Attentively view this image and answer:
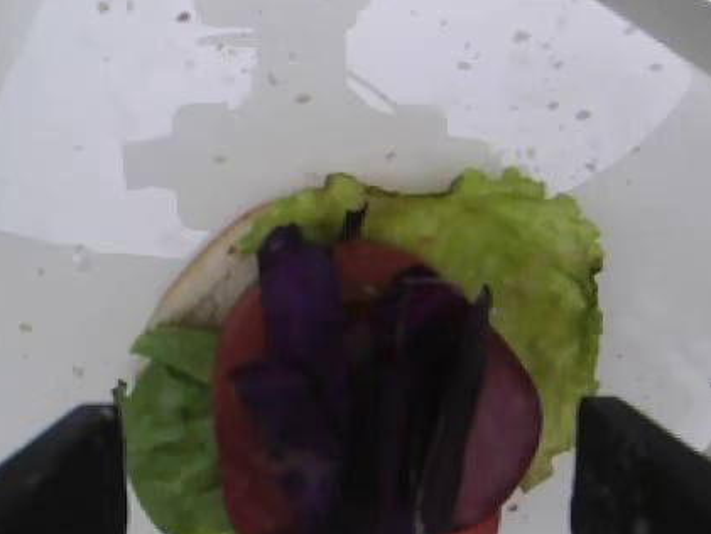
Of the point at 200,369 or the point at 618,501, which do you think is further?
the point at 200,369

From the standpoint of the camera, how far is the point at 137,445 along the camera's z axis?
196 mm

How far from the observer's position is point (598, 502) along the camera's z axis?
11.0 cm

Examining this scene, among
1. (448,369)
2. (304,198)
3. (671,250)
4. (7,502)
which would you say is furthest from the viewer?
(671,250)

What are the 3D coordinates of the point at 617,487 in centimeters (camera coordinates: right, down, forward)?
(3.2, 2.7, 10.4)

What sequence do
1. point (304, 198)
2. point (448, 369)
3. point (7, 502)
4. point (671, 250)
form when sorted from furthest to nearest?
1. point (671, 250)
2. point (304, 198)
3. point (448, 369)
4. point (7, 502)

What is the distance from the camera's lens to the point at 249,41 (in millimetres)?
190

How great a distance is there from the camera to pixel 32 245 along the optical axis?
0.662 ft

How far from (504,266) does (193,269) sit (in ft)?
0.241

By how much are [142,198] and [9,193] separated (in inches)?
1.23

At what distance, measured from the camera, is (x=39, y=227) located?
20.0 cm

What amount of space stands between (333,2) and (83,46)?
58 millimetres

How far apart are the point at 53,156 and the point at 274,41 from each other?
59 mm

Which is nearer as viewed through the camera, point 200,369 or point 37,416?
point 200,369

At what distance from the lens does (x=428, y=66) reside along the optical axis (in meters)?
0.194

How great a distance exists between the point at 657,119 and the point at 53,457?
0.162m

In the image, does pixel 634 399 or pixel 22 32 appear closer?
pixel 22 32

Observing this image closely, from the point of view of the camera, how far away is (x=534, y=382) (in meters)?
0.200

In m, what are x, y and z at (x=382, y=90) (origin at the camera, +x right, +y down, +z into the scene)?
(0.006, -0.042, 0.195)

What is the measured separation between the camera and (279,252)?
0.565ft

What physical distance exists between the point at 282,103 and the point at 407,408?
79 mm

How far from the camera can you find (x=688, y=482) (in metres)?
0.091

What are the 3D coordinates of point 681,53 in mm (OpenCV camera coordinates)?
(77, -50, 197)
